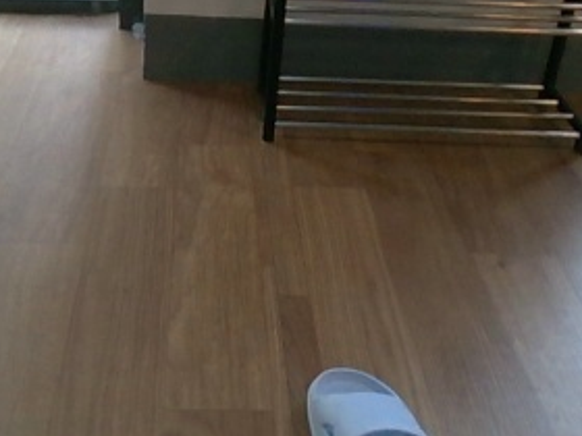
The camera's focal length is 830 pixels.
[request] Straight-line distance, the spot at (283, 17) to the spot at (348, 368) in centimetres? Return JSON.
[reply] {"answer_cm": 64.6}
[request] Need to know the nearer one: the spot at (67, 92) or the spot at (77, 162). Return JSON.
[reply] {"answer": "spot at (77, 162)"}
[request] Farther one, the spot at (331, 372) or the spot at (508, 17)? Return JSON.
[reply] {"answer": "spot at (508, 17)"}
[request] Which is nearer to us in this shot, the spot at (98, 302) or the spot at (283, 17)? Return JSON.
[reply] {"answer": "spot at (98, 302)"}
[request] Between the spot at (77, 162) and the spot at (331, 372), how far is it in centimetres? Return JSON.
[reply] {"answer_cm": 55.7}
